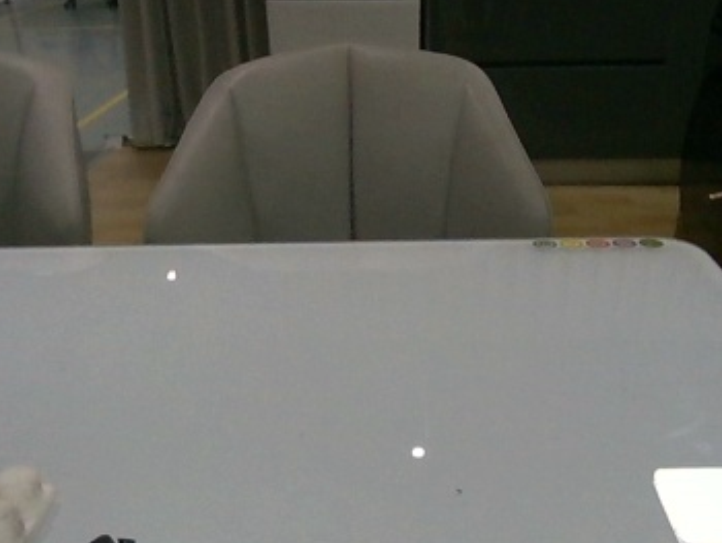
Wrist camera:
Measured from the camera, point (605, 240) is 35.4 in away.
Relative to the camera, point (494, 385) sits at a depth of 25.0 in.
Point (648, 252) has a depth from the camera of 34.2 in.
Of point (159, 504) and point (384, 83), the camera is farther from point (384, 83).
